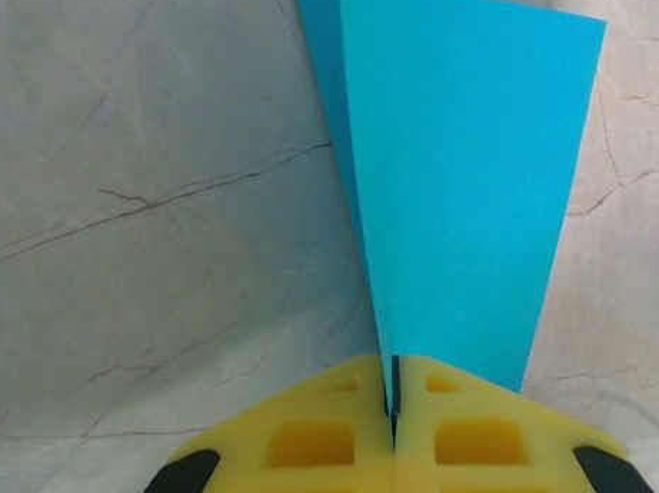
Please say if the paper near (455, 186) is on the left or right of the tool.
Right.
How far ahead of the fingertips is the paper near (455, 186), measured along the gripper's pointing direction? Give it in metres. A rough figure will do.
Roughly 0.04 meters.
